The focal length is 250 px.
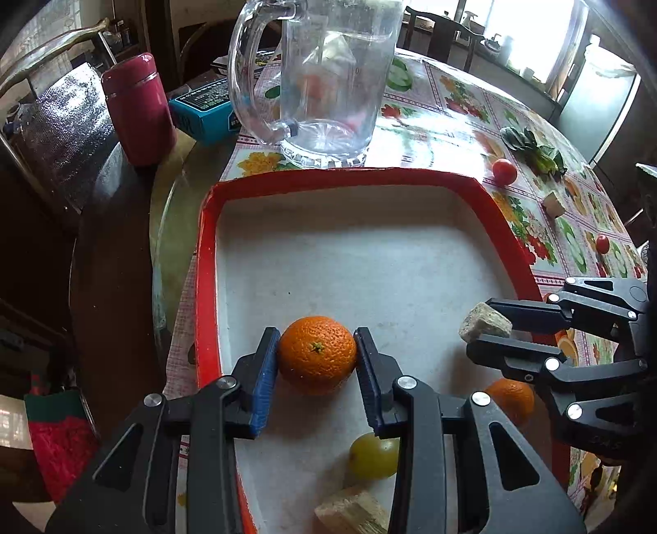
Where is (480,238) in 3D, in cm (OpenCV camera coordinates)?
(13.3, -2.6, 17.2)

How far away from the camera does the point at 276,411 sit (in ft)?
0.36

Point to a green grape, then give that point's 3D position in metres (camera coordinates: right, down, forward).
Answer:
(372, 455), at (0.024, 0.080, 0.086)

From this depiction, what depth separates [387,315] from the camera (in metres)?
0.14

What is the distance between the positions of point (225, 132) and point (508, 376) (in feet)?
0.94

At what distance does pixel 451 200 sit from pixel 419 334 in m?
0.12

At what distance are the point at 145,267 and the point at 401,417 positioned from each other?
20.8 centimetres

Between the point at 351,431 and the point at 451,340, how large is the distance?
0.08 metres

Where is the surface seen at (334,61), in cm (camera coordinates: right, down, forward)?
(1.2, -13.3, 12.2)

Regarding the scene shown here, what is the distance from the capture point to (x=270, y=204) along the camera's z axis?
0.520ft

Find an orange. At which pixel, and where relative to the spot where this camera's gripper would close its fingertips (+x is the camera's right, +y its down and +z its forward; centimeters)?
[316,353], offset (0.0, -0.1, -3.2)

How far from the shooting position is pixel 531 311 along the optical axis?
0.10 meters

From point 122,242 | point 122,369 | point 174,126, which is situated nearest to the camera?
point 122,369

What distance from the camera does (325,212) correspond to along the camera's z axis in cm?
16.5

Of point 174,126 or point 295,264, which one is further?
point 174,126

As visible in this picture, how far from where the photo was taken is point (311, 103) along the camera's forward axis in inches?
5.88

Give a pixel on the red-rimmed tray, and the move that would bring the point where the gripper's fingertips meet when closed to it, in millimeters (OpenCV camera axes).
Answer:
(205, 263), offset (-56, -38, -10)

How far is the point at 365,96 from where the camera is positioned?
0.509ft

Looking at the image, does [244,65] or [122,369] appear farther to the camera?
[122,369]

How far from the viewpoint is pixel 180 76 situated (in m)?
1.08
